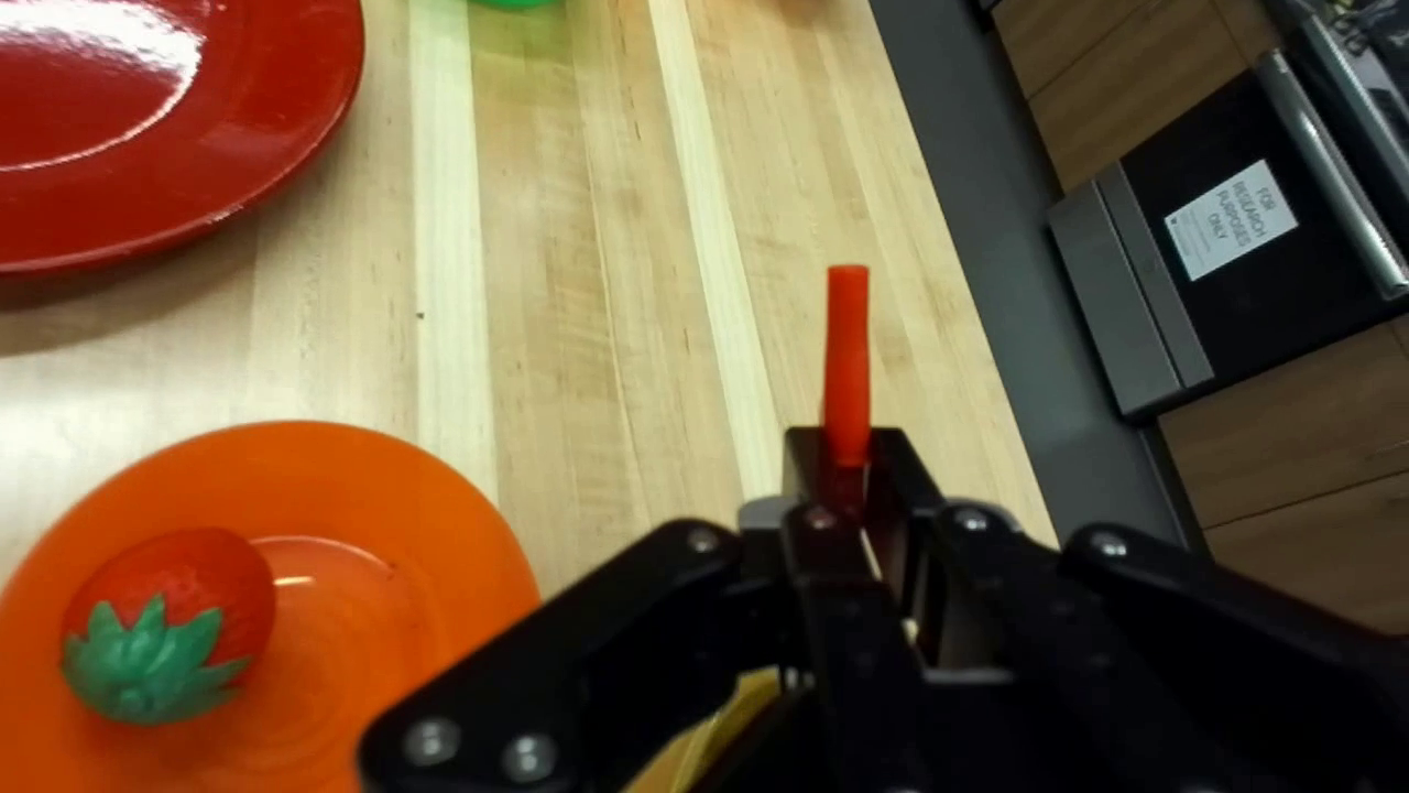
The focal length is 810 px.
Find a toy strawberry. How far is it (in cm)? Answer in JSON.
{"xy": [221, 574], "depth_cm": 18.7}
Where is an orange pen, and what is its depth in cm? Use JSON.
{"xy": [847, 364], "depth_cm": 16.6}
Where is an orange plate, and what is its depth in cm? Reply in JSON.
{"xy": [440, 528], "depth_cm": 23.0}
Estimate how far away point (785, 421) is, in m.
0.359
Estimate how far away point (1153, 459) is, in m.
2.026
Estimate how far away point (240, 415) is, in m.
0.247
